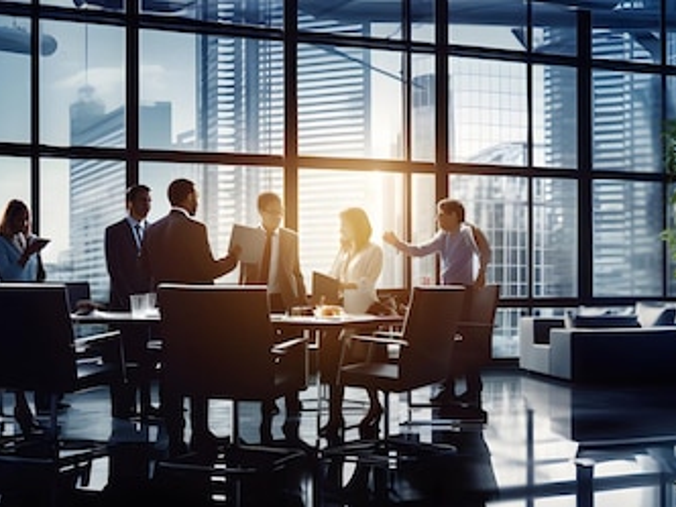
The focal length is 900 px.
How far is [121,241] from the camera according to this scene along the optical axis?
586 cm

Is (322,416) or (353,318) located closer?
(353,318)

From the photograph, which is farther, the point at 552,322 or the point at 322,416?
the point at 552,322

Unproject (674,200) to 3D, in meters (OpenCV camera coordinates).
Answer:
(2.15, -0.34, 5.73)

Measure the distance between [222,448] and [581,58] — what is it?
6.82 metres

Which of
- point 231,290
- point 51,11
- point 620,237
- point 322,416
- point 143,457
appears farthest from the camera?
point 620,237

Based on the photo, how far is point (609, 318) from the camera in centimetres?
882

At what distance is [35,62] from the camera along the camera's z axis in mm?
8081

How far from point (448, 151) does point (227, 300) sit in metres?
5.98

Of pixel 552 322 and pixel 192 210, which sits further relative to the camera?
pixel 552 322

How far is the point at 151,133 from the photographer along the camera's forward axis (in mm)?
8484

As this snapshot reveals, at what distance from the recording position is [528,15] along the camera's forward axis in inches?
385

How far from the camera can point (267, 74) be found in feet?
29.5

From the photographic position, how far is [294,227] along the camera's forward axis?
29.1 ft

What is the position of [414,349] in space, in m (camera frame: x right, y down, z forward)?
(0.38, 0.48, 4.46)

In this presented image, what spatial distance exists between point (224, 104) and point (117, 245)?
3.29 m

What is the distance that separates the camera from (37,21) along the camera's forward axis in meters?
8.08

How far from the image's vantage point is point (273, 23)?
8942 millimetres

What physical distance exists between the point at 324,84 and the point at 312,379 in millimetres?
3011

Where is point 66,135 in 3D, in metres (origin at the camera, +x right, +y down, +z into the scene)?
(-2.48, -1.08, 8.18)

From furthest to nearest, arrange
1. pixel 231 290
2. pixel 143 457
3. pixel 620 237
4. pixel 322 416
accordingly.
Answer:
pixel 620 237
pixel 322 416
pixel 143 457
pixel 231 290

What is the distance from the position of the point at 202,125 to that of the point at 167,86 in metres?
0.49

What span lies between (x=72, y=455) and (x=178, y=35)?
16.2 ft
